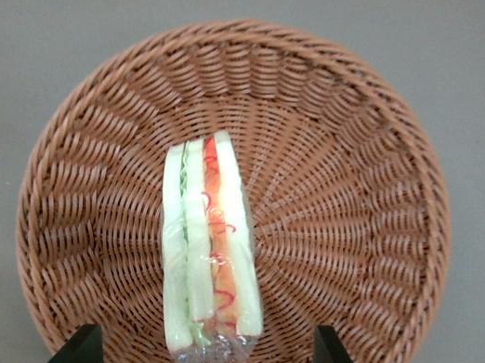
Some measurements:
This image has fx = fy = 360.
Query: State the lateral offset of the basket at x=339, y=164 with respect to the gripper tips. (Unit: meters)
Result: 0.092 m right, approximately.
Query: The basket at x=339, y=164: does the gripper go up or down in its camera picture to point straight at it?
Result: Nudge it up.
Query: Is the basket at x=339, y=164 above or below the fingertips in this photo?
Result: The basket at x=339, y=164 appears above the fingertips in the photo.
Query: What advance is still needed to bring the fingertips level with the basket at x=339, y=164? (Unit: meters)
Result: The basket at x=339, y=164: 0.129 m.
